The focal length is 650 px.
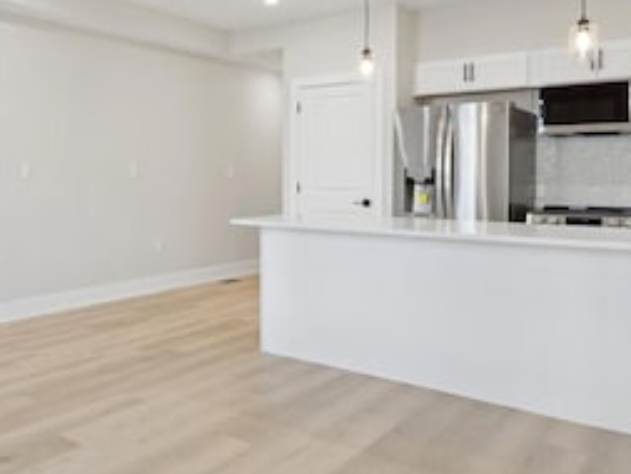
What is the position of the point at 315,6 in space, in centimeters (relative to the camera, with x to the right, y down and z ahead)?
(-3, -210, 590)

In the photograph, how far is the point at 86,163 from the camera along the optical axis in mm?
5442

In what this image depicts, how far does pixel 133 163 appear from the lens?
236 inches

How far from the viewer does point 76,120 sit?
5.31 metres

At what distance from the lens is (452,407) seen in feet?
11.7

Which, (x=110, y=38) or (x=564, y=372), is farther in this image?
(x=110, y=38)

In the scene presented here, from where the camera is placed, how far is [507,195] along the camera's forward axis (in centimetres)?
543

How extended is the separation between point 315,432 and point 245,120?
201 inches

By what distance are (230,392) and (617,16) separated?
4.21 m

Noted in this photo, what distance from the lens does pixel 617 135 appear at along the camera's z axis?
5.69m

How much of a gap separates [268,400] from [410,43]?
3854 mm

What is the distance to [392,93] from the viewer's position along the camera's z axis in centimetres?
594

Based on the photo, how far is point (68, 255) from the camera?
5.34 m

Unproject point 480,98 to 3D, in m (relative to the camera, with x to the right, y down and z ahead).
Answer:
(1.33, -1.23, 6.08)

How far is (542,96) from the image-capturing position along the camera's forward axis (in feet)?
18.4

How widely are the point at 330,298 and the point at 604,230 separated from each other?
56.5 inches

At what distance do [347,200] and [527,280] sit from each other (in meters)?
2.81

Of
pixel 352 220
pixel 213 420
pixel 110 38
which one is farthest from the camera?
pixel 110 38

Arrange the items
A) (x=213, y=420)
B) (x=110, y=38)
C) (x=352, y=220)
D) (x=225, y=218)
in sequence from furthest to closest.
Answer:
(x=225, y=218) > (x=110, y=38) > (x=352, y=220) > (x=213, y=420)

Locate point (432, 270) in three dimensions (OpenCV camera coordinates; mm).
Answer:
(569, 158, 3814)

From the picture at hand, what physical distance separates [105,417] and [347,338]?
5.18ft

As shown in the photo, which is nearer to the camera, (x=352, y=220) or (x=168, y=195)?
(x=352, y=220)
